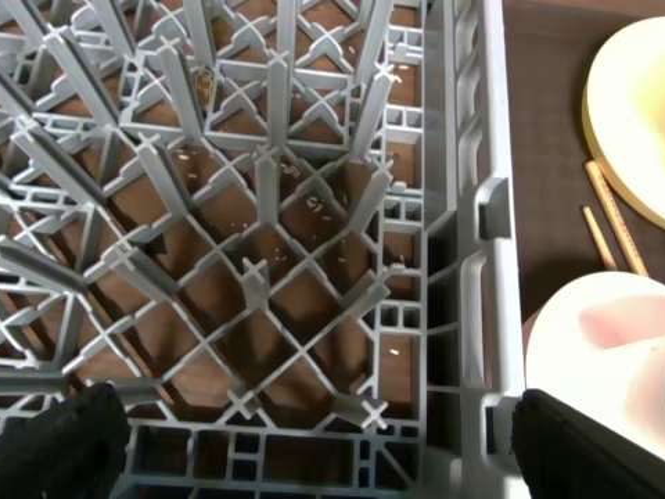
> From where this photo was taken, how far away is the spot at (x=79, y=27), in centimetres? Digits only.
29.9
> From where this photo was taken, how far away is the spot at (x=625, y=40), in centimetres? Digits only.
34.6
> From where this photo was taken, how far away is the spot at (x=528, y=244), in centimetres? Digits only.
30.2
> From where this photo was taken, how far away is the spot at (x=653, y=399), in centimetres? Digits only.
20.0
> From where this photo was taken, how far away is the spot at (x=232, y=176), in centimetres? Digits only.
28.2
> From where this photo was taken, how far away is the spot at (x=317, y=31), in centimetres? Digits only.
31.6
